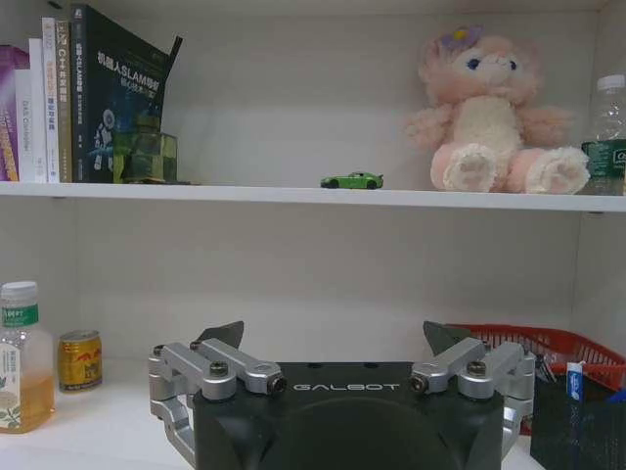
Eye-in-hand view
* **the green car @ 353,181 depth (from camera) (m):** 0.496
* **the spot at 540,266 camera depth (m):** 0.698
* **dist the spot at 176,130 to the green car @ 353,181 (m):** 0.419
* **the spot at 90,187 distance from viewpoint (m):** 0.508
